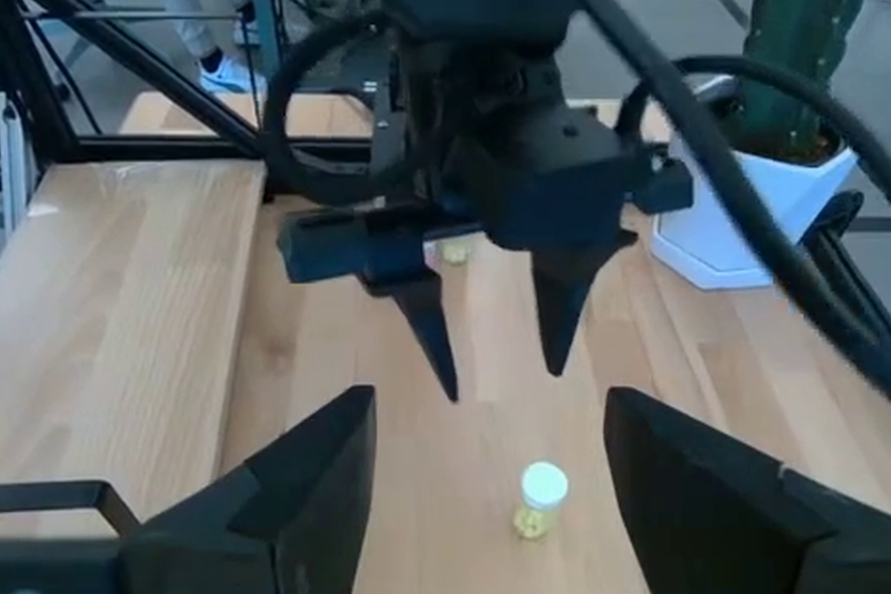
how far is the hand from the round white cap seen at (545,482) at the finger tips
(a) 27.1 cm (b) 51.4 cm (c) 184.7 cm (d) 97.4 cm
(a) 27.1 cm
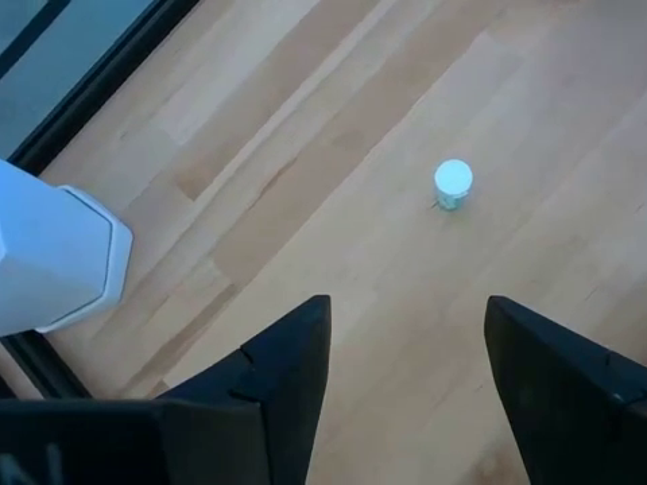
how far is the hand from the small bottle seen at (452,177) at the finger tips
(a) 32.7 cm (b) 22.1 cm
(b) 22.1 cm
